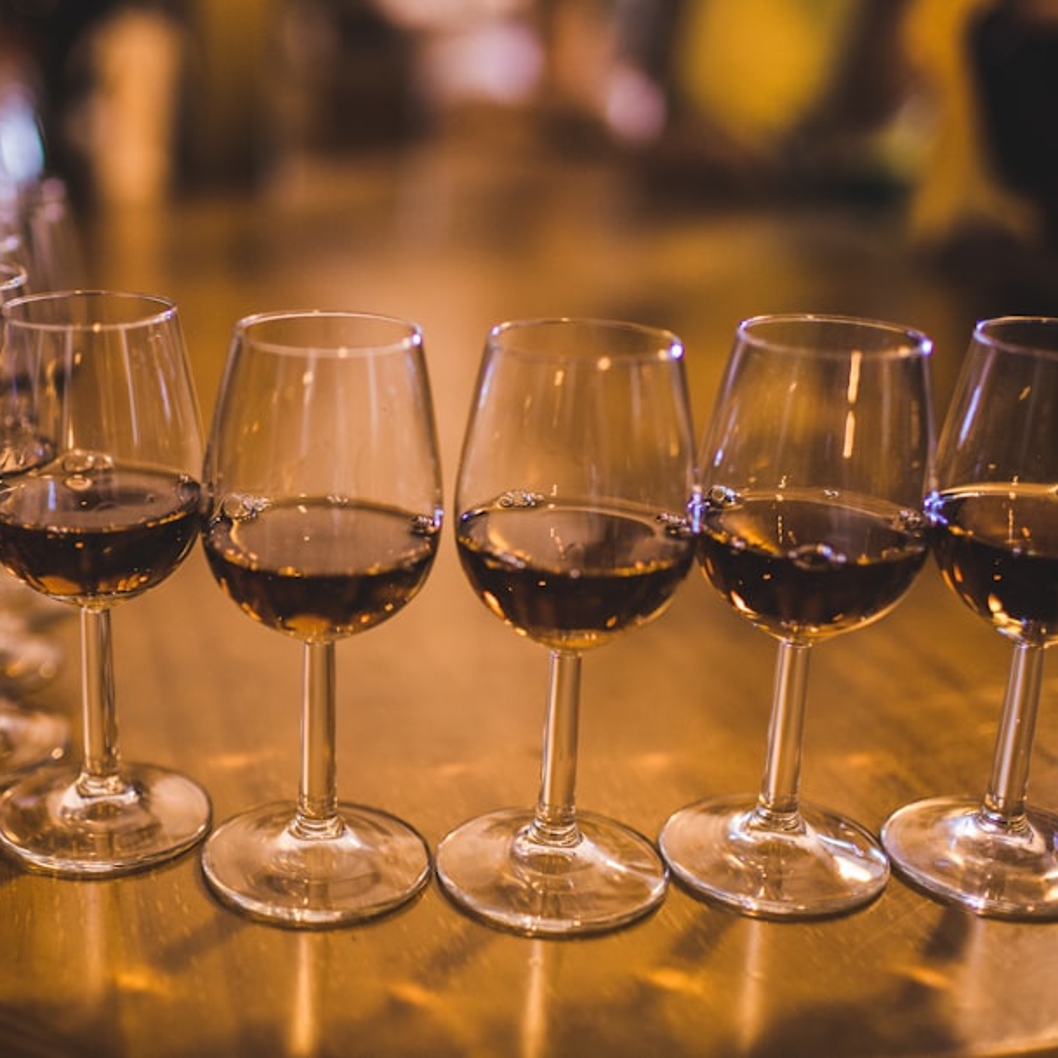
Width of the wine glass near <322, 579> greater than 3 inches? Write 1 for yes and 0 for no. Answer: 0
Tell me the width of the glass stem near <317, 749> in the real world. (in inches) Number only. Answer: 0.3
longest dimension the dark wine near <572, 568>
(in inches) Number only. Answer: 2.4
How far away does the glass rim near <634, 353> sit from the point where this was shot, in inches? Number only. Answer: 25.5
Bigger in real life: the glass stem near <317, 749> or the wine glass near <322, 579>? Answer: wine glass
